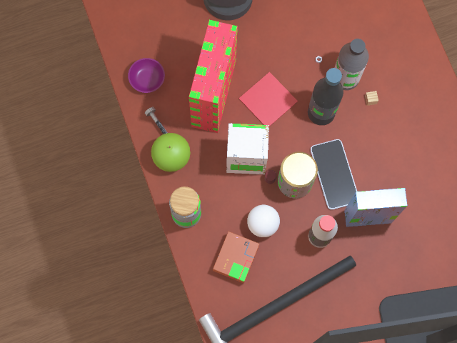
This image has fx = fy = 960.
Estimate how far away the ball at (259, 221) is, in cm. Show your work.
Real size ≈ 6.5 cm
Endpoints: (247, 221), (279, 221)
Size in pixels = 279 - 247 = 32 px
Depth = focal length × real size / size in pixels = 960 × 6.5 / 32 = 195.0 cm
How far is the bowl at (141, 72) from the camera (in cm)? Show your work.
Real size ≈ 7.7 cm
Endpoints: (130, 67), (162, 83)
Size in pixels = √((162 - 130)² + (83 - 67)²) = 36 px
Depth = focal length × real size / size in pixels = 960 × 7.7 / 36 = 205.3 cm
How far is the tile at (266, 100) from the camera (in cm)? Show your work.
Real size ≈ 8.8 cm
Endpoints: (253, 113), (282, 86)
Size in pixels = √((282 - 253)² + (113 - 86)²) = 40 px
Depth = focal length × real size / size in pixels = 960 × 8.8 / 40 = 211.2 cm
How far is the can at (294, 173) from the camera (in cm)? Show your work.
Real size ≈ 7.2 cm
Endpoints: (279, 169), (314, 180)
Size in pixels = √((314 - 279)² + (180 - 169)²) = 37 px
Depth = focal length × real size / size in pixels = 960 × 7.2 / 37 = 186.8 cm
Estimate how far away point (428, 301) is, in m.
1.959
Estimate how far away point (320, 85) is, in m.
1.905
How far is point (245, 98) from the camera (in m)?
2.067
